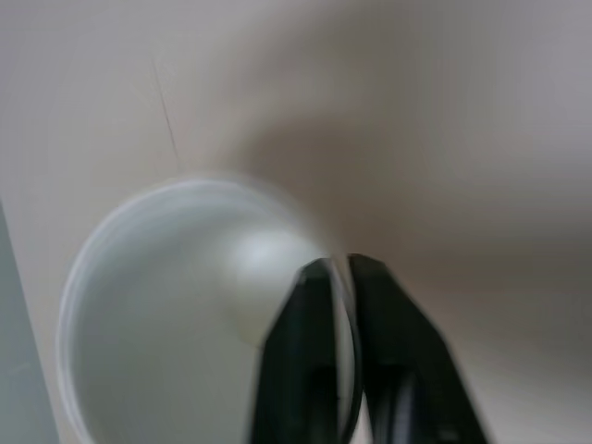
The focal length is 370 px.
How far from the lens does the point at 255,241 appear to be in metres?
0.135

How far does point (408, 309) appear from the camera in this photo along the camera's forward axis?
0.233 feet

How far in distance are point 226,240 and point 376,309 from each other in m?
0.071

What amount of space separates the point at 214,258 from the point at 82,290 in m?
0.047

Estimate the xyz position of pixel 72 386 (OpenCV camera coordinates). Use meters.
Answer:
(-0.053, 0.038, 0.085)

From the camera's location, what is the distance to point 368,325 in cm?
7.0

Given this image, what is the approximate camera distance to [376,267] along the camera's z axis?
0.082 m

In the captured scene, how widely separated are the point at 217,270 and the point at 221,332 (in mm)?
24

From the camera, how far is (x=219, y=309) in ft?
0.451

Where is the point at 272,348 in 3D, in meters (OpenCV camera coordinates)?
(-0.004, 0.023, 0.067)

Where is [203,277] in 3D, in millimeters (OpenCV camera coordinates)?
(-33, 19, 130)

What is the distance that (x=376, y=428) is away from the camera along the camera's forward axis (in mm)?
68

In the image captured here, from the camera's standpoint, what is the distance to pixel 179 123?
0.192 metres

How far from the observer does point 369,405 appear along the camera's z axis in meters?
0.069

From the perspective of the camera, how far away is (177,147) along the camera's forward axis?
19.6cm
